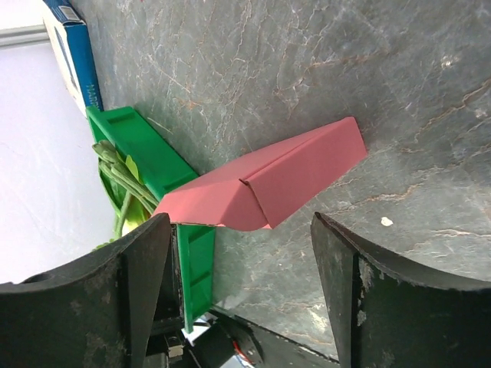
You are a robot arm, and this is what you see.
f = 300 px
Which side should I shove the green crate at pixel (164, 172) from, right or left, so it slides out of the frame across the more distant side edge?

left

Suppose the picture is shown in a mirror. Does the green crate at pixel (164, 172) then appear on the right?

yes

